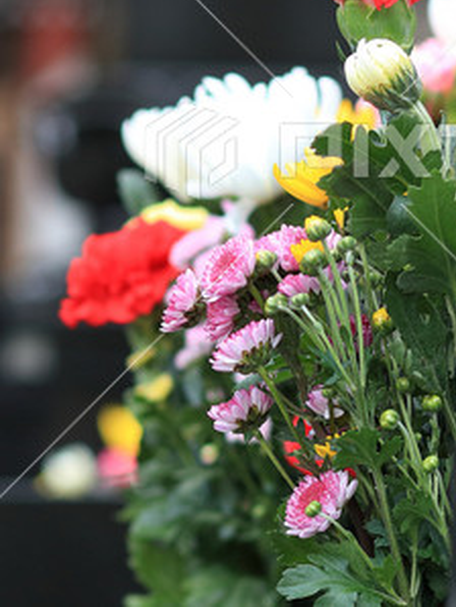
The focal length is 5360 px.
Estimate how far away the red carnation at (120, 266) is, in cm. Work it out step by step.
Edge pixels: (66, 274), (176, 274)
Physical size ≈ 5.4 cm
Size in the image = 176 - 66 = 110 px
Depth = focal length × physical size / size in the image = 5360 × 5.4 / 110 = 263.1 cm
